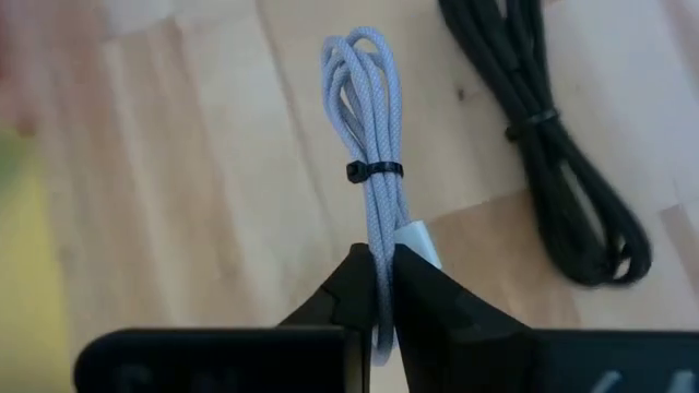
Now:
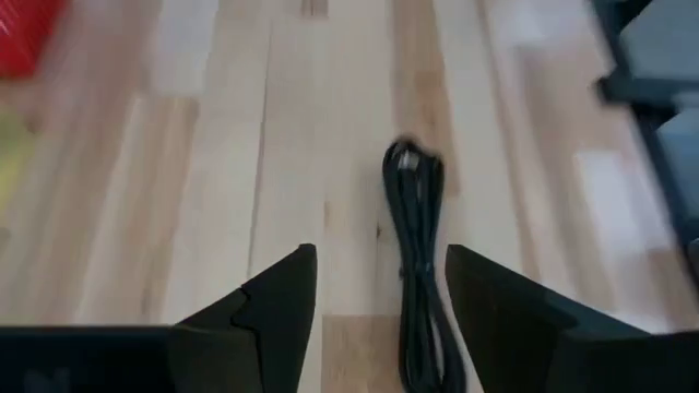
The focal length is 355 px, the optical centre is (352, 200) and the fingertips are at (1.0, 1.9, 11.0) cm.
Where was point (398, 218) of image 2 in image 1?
[484, 59]
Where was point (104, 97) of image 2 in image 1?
[75, 62]
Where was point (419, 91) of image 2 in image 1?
out of view
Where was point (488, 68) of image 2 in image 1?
out of view
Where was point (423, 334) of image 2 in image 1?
[565, 203]
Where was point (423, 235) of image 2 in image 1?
[529, 69]
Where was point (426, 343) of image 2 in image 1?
[574, 212]
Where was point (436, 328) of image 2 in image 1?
[580, 188]
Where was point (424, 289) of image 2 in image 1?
[553, 143]
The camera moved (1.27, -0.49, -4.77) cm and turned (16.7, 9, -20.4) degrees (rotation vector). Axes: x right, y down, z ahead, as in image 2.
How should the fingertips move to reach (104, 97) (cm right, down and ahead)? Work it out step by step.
In image 1: (75, 62)
Lens distortion: small
With the camera's turn undone = (75, 62) rotated by (-16.7, -9, 20.4) degrees = (65, 63)
Shift in x = 65 − 104 = -39 px
Pixels from centre = 65 − 352 = -287 px
Depth = (focal length × move right − pixels from centre × move ahead) / shift = (355 × 1.27 − (-287) × (-4.77)) / (-39) = (450.85 − 1368.99) / (-39) = -918.14 / (-39) = 23.5 cm
Right of the camera ≈ -16.6 cm
Down from the camera ≈ -6.9 cm
From the fingertips = (right, down, depth) − fingertips = (-16.6, -6.9, 23.5) − (1.0, 1.9, 11.0) = (-17.6, -8.8, 12.5) cm
If I closed now, would that point be between the fingertips? no
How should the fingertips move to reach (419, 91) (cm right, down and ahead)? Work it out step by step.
In image 1: out of view, so can't triangulate
Estimated depth ≈ 26.5 cm
Right of the camera = (x − centre x) × depth / focal length = (419 − 352) × 26.5 / 355 = 5.0 cm
Down from the camera = (y − centre y) × depth / focal length = (91 − 200) × 26.5 / 355 = -8.1 cm
From the fingertips = (right, down, depth) − fingertips = (5.0, -8.1, 26.5) − (1.0, 1.9, 11.0) = (4.0, -10.0, 15.5) cm
If I closed now, would that point be between the fingertips? no
